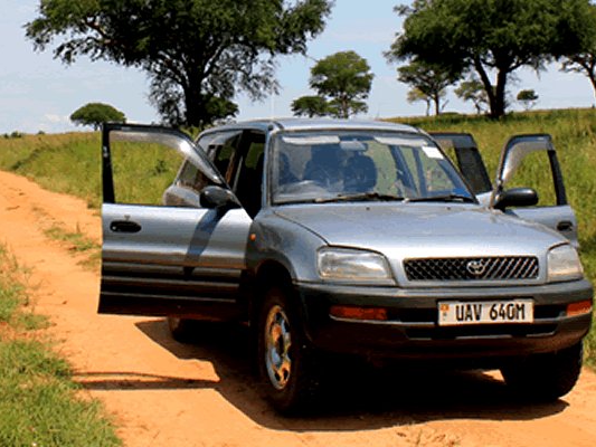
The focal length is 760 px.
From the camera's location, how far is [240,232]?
187 inches

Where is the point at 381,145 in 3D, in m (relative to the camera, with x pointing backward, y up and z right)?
(-5.17, 0.53, 0.57)

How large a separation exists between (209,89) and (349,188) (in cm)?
2996

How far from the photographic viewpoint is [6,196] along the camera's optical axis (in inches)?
753

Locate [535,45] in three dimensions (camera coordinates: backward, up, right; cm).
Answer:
(-3132, 740, 984)

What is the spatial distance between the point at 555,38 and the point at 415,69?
105 ft

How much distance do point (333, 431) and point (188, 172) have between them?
9.70 ft

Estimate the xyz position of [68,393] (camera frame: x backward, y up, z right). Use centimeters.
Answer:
(-433, -97, -131)

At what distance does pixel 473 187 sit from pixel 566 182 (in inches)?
164

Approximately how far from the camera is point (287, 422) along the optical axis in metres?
4.13

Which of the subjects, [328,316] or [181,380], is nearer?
[328,316]

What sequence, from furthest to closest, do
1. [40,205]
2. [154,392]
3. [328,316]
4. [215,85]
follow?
[215,85] → [40,205] → [154,392] → [328,316]

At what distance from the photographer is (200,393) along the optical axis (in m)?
4.70

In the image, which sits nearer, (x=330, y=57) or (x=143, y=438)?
(x=143, y=438)

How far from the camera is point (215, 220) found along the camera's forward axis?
4776 mm

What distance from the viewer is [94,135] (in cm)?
2924

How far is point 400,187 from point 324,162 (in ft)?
1.70

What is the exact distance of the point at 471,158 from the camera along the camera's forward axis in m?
6.66

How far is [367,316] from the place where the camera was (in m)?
3.69

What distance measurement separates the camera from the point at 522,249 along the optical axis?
12.8 ft

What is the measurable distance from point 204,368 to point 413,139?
86.1 inches

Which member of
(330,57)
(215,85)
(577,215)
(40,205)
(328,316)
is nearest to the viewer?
(328,316)

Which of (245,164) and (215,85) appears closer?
(245,164)
